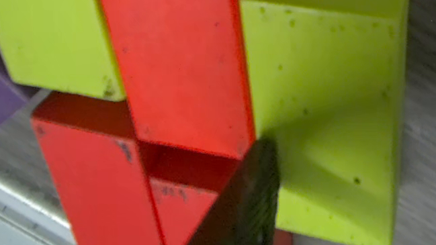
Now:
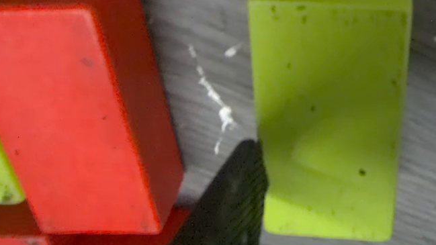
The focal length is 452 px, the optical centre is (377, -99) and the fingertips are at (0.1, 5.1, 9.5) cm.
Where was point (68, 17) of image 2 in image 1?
out of view
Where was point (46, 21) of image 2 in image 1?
out of view
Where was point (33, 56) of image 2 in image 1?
out of view
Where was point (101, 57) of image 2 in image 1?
out of view
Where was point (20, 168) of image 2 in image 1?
[124, 66]
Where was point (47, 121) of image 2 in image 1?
[157, 20]
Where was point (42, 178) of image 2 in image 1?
[144, 80]
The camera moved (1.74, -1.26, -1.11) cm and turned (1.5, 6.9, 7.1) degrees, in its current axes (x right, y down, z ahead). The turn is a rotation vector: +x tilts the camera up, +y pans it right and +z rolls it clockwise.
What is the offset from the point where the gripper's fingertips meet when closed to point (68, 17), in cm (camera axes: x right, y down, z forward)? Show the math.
Same point in image 1: out of view, so can't triangulate
Estimated depth ≈ 8.1 cm
Right of the camera ≈ -5.5 cm
Down from the camera ≈ 1.9 cm
Offset = (right, down, depth) - fingertips = (-5.5, 1.9, 8.1) - (0.1, 5.1, 9.5) = (-5.6, -3.2, -1.4) cm
Between the fingers? no
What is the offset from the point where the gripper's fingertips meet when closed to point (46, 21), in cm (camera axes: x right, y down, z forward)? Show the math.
Same point in image 1: out of view, so can't triangulate
Estimated depth ≈ 8.1 cm
Right of the camera ≈ -6.0 cm
Down from the camera ≈ 2.0 cm
Offset = (right, down, depth) - fingertips = (-6.0, 2.0, 8.1) - (0.1, 5.1, 9.5) = (-6.1, -3.1, -1.4) cm
Between the fingers? no
